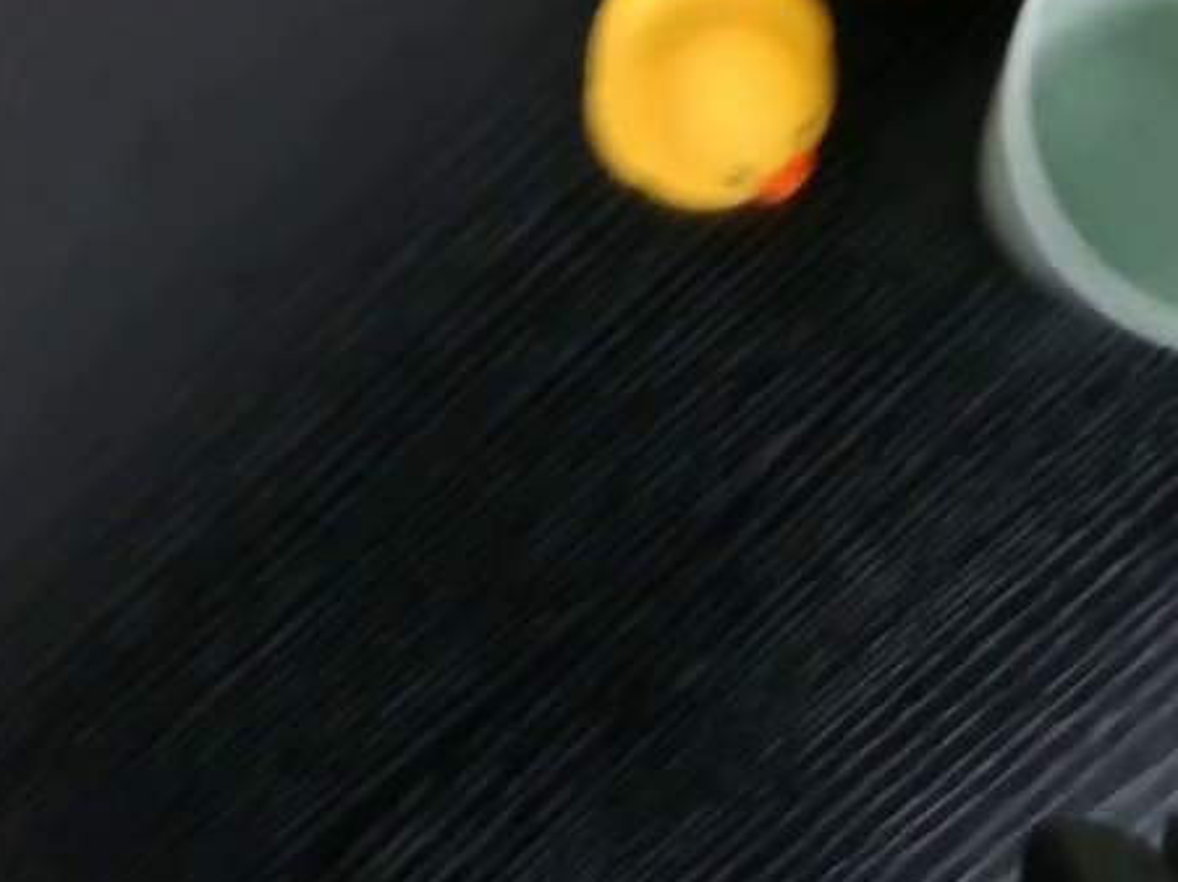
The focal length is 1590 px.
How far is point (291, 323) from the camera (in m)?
0.337
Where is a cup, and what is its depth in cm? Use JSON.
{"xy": [1176, 119], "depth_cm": 31.6}
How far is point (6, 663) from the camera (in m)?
0.346
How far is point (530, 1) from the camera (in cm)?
33.1
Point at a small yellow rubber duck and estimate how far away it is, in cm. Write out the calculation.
Pixel: (713, 71)
Edge pixels: (587, 73), (833, 73)
Size in pixels = 833 - 587 = 246 px
True size ≈ 4.8 cm
Depth = focal length * true size / size in pixels = 1590 * 4.8 / 246 = 31.0 cm
